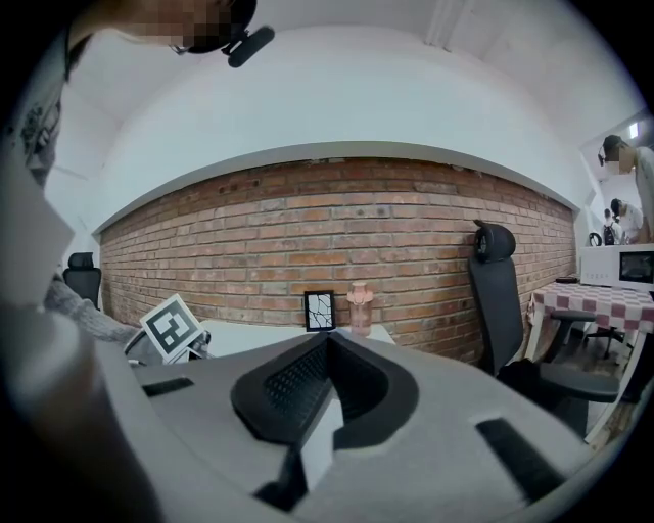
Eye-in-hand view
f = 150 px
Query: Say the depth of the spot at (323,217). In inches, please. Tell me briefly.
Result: Estimated at 23.3 inches.
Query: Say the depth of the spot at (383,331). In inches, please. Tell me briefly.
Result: Estimated at 19.5 inches.
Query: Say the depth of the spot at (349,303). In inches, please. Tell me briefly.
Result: Estimated at 19.5 inches.
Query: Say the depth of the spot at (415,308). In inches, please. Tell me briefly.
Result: Estimated at 21.8 inches.
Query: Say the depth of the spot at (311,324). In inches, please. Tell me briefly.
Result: Estimated at 21.1 inches.
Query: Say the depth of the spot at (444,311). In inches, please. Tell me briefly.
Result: Estimated at 21.4 inches.
